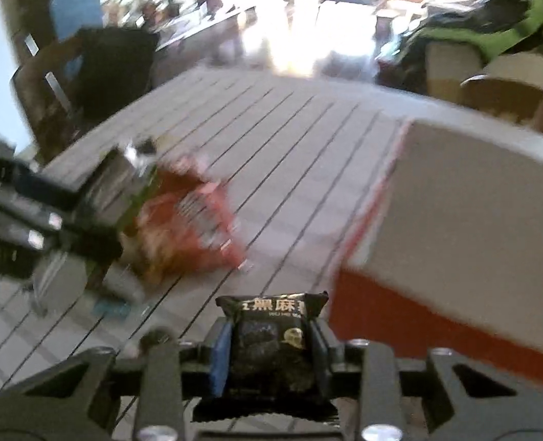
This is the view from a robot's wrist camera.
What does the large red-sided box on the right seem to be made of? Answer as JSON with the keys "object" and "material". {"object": "large red-sided box", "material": "cardboard"}
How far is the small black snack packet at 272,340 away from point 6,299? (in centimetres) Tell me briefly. My estimate is 34.6 cm.
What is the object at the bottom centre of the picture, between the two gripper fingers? It is a small black packet with Chinese characters on it.
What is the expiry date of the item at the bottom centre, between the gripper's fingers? I can't tell its expiry date from this photo.
